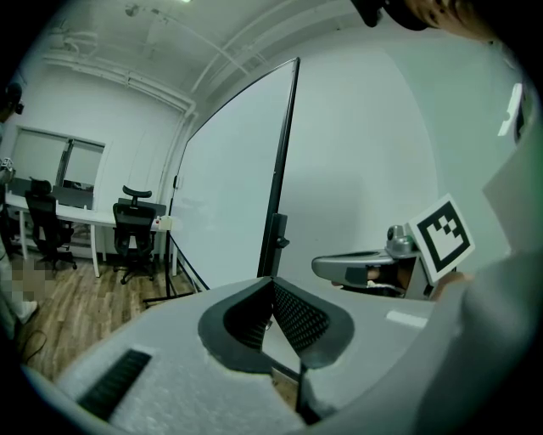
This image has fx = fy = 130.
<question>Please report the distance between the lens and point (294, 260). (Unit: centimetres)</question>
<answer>68.6</answer>
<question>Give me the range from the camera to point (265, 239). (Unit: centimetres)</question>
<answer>25.8</answer>
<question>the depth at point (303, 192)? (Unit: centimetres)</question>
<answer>71.1</answer>
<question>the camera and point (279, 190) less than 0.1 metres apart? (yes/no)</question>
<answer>no</answer>
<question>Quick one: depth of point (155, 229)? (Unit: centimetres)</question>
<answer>128.7</answer>
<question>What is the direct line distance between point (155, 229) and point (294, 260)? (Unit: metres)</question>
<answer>1.714</answer>
